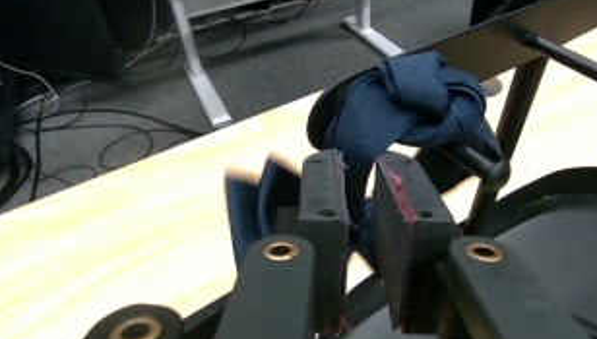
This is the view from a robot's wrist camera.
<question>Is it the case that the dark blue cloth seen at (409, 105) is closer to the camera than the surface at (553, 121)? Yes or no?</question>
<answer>yes</answer>
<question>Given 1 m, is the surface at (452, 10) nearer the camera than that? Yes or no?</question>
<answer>no</answer>
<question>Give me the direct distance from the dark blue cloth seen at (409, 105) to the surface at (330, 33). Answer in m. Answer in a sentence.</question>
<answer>The distance of the dark blue cloth seen at (409, 105) from the surface at (330, 33) is about 1.81 m.</answer>
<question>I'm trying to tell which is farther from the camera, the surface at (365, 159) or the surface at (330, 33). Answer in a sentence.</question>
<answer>Between the surface at (365, 159) and the surface at (330, 33), the object deeper in the scene is the surface at (330, 33).</answer>
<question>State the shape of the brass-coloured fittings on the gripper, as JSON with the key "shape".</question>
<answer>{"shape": "round"}</answer>
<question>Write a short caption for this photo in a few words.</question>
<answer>Gripper near a knotted navy fabric</answer>
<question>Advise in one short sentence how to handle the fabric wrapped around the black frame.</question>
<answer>Loosen the wrapped part gently before pulling it away from the frame.</answer>
